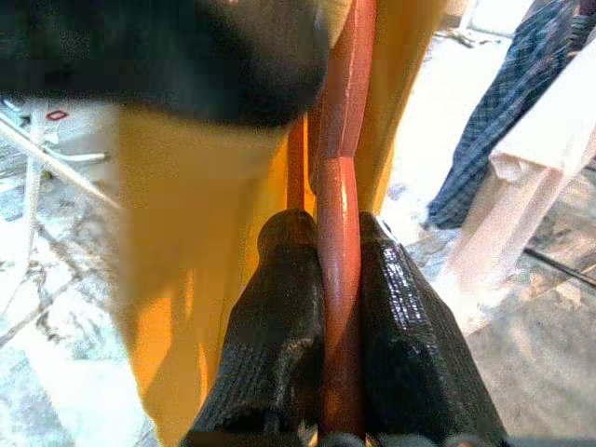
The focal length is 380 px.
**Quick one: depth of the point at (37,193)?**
81.7 cm

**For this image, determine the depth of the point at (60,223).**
110.7 cm

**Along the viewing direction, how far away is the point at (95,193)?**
88.4 cm

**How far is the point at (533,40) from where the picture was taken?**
53.9 cm

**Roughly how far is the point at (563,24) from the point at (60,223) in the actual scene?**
125.3 cm

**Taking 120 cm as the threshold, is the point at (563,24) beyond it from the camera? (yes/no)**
No

